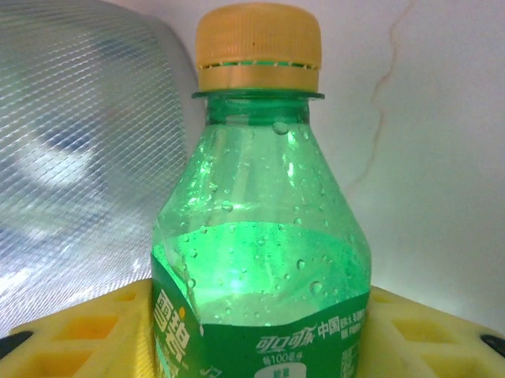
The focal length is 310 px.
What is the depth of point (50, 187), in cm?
13.7
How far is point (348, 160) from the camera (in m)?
0.121
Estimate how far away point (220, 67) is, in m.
0.066
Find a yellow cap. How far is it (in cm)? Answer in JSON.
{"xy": [258, 47], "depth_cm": 6.3}
